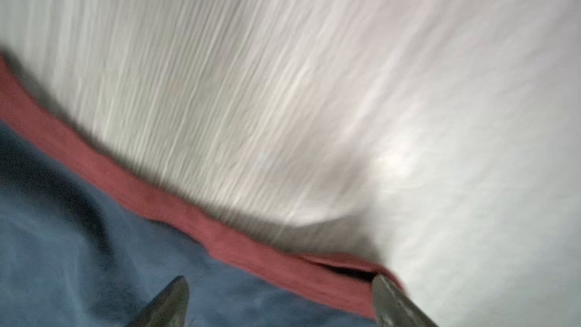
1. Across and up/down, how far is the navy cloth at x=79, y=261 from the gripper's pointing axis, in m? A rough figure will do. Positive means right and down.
-0.13, 0.03
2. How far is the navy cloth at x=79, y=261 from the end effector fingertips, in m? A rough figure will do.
0.14
